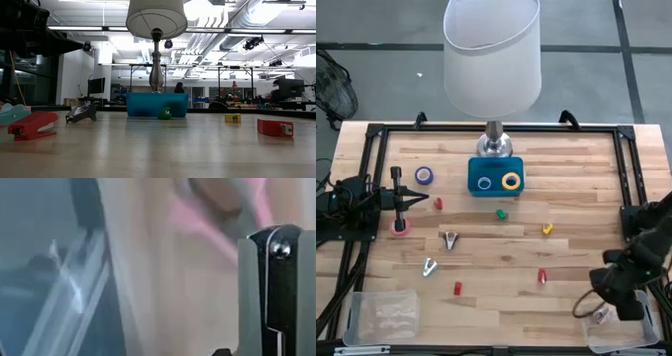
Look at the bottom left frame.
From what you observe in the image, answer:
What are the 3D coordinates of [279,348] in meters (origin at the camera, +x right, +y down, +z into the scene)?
(0.032, 0.022, 0.095)

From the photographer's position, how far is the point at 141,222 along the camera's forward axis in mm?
222

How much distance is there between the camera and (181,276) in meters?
0.220

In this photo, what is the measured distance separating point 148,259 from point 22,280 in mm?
67

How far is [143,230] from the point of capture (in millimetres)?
223

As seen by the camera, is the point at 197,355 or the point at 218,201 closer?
the point at 218,201

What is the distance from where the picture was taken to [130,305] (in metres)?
0.246

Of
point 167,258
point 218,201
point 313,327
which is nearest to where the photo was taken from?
point 313,327

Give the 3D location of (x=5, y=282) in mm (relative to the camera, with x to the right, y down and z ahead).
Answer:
(-77, 9, 218)

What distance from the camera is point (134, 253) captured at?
23.1 centimetres

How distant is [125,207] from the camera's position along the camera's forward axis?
22.4 cm

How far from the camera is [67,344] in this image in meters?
0.226

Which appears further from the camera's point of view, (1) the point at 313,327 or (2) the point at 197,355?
(2) the point at 197,355

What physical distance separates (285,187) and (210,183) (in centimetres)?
3.9

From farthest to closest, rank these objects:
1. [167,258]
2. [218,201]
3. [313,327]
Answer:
[167,258]
[218,201]
[313,327]

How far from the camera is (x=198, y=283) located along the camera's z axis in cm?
21.6

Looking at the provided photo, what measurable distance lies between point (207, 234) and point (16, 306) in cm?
10.9

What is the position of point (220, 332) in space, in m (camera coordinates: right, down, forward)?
(0.037, 0.039, 0.219)

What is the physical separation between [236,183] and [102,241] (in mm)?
91

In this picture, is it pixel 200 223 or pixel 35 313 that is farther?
pixel 35 313

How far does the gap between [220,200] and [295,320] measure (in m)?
0.110

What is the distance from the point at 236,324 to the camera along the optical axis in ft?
0.695

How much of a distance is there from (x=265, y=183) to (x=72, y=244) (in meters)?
0.121
